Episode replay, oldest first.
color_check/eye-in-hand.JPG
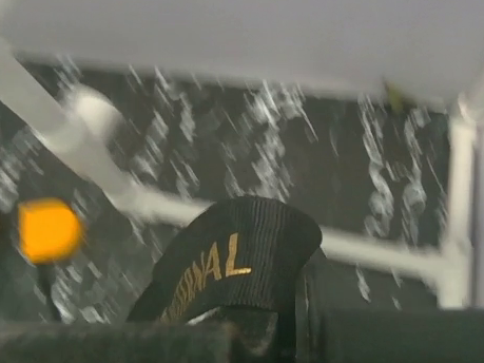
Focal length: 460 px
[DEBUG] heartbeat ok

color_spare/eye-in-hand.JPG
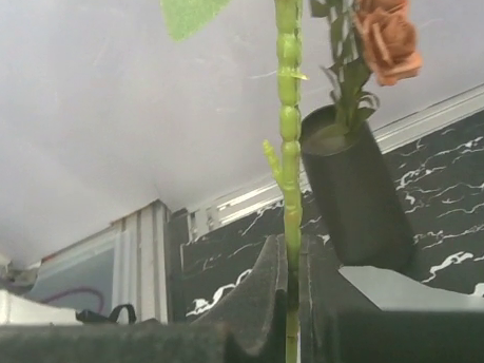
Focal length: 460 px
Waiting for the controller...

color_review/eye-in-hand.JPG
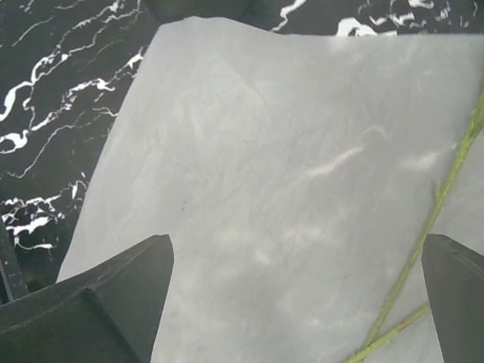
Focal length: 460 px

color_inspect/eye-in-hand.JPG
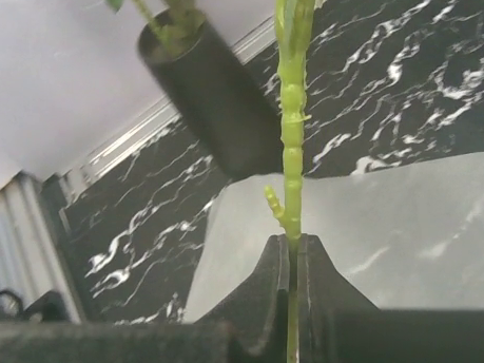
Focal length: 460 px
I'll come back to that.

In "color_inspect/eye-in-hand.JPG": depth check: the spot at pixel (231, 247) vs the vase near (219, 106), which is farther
spot at pixel (231, 247)
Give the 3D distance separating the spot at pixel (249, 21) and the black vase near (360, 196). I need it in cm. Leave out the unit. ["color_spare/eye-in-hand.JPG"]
30.2
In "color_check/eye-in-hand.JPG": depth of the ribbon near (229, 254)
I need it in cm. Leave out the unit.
11.9
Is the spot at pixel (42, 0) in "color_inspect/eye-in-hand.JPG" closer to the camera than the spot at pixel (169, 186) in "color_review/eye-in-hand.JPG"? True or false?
false
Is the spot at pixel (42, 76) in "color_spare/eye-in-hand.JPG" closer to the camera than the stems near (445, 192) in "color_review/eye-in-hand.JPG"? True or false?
false
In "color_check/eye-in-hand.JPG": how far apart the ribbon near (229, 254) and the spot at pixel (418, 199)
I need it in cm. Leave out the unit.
45.2
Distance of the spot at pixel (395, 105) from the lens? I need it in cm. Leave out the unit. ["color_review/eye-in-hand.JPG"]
34.7
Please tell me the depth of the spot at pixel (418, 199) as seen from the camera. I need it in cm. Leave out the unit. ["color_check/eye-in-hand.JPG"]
51.8
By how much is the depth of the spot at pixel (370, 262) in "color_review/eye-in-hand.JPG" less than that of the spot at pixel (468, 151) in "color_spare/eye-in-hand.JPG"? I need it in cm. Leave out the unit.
26.7
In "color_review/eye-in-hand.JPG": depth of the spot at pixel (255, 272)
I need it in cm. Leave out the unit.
35.6
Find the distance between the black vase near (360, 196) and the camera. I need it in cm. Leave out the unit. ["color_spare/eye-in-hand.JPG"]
44.6
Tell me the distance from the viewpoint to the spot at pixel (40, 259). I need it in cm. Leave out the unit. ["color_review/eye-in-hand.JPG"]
43.3
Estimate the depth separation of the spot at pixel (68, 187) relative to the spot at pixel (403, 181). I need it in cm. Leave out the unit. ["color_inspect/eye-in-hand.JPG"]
24.5
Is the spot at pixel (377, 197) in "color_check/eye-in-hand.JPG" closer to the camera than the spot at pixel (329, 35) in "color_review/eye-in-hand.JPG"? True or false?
false
